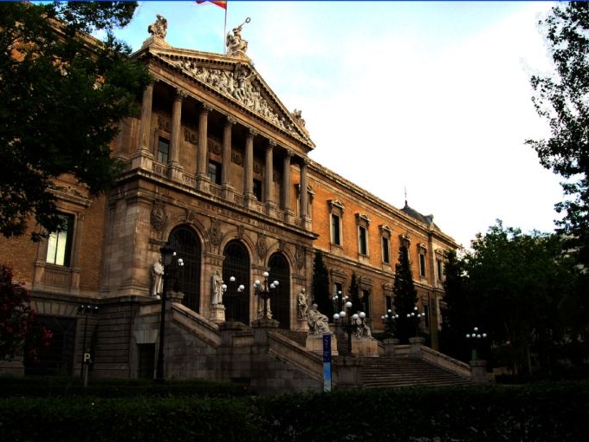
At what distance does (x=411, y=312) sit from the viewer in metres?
36.2

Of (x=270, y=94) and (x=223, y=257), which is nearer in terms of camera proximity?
(x=223, y=257)

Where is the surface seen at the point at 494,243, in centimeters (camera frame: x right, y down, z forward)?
(1469, 169, 3975)

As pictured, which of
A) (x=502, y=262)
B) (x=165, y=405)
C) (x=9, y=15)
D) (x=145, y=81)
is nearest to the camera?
(x=165, y=405)

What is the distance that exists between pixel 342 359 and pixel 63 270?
12531 mm

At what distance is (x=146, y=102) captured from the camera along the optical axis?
2554 cm

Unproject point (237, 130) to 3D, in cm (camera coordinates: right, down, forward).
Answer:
(-331, -528, 3134)

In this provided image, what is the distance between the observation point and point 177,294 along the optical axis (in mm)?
21748

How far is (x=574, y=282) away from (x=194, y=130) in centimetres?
2025

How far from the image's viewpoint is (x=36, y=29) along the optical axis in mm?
13588

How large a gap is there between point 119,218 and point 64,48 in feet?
36.0

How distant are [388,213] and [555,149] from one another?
112 ft

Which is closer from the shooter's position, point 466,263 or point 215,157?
point 215,157

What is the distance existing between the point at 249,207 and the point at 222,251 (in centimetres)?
354

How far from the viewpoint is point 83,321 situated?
2284cm

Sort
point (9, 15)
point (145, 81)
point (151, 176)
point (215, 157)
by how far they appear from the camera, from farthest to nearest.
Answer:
1. point (215, 157)
2. point (151, 176)
3. point (145, 81)
4. point (9, 15)

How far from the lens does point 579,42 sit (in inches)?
556

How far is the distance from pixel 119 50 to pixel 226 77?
613 inches

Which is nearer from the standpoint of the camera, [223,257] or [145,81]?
[145,81]

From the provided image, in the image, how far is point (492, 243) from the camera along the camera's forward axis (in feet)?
131

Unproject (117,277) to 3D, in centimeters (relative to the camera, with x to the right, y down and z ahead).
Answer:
(-778, 249, 2353)

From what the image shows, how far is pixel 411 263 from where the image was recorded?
50275 mm

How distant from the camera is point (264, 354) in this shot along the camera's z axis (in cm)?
1946
